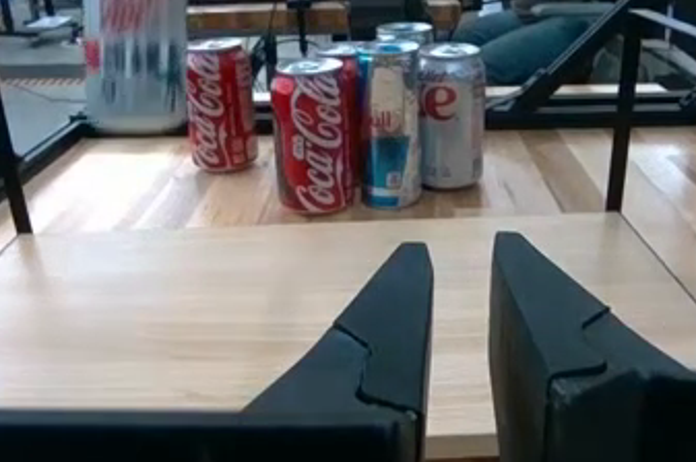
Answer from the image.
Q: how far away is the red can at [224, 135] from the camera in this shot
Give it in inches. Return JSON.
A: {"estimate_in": 25.5}
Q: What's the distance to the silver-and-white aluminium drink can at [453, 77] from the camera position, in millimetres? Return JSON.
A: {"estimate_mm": 565}
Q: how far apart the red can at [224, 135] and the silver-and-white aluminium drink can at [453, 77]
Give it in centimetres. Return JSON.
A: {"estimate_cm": 23.1}
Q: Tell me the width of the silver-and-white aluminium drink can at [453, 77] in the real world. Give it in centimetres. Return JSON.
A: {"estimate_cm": 5.6}
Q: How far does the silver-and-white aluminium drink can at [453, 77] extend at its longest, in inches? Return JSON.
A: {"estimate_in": 5.0}
